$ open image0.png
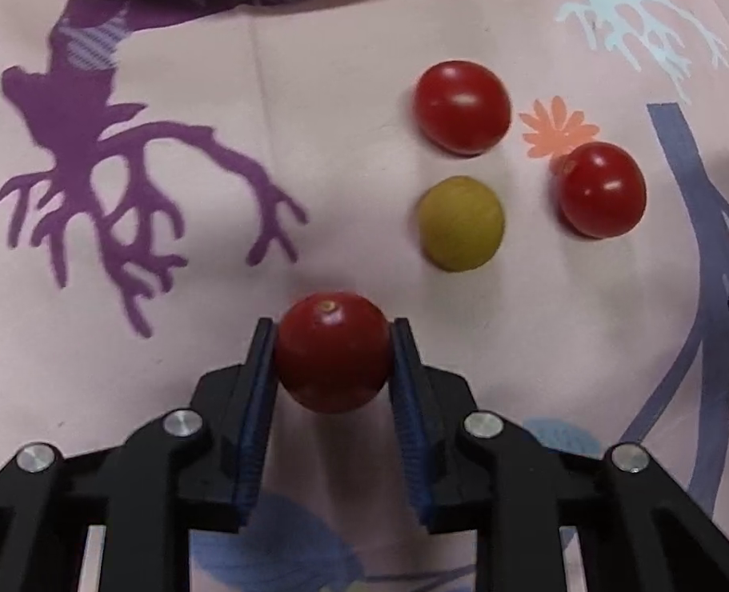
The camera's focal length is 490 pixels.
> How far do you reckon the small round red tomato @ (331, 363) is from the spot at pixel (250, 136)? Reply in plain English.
They're about 0.081 m apart.
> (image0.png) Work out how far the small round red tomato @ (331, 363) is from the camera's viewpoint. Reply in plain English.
Maybe 0.107 m.
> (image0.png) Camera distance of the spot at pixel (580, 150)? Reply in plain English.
Close to 0.144 m.
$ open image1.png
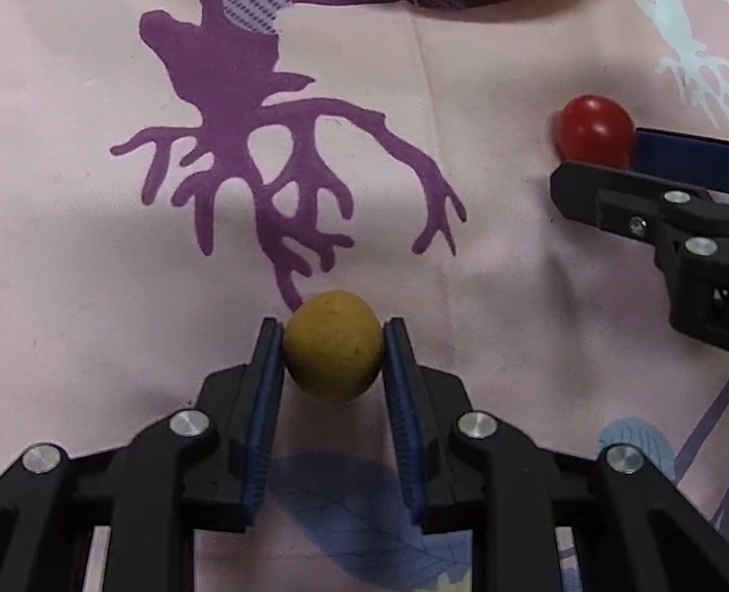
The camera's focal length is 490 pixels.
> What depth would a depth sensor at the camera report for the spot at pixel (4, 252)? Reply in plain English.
0.121 m, roughly.
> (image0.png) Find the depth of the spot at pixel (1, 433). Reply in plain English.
The camera is 0.121 m from the spot at pixel (1, 433).
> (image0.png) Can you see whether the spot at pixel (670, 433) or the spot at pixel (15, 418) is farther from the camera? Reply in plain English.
I'd go with the spot at pixel (670, 433).
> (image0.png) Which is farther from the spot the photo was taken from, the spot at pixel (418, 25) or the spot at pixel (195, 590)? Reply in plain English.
The spot at pixel (418, 25) lies farther out.
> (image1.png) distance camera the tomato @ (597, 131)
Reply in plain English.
I'd say 0.148 m.
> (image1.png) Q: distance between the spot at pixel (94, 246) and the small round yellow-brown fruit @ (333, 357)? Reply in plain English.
I get 0.078 m.
